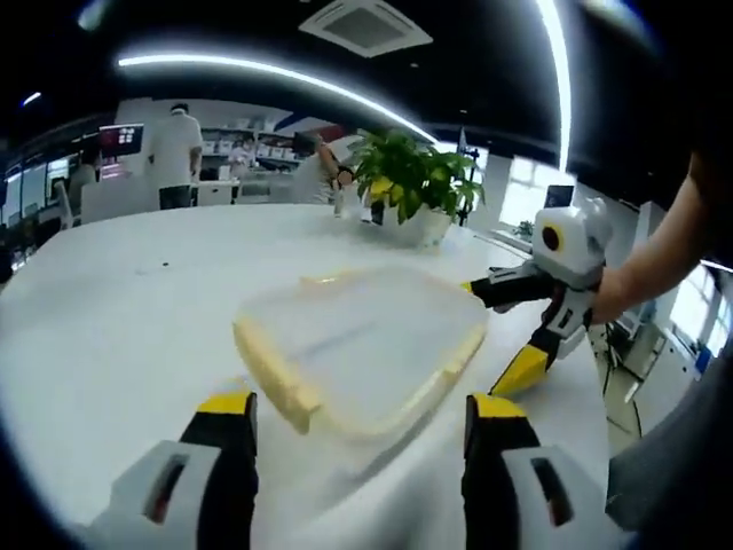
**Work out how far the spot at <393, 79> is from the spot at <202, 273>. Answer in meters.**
Approx. 4.668 meters.

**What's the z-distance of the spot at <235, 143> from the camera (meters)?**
Approx. 3.943 meters.

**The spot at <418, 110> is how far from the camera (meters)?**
Approx. 4.105 meters.

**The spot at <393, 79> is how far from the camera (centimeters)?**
Approx. 313.7 centimeters.

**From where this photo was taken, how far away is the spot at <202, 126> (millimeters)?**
Approx. 3272 millimeters.

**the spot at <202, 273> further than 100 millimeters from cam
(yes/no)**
Yes.

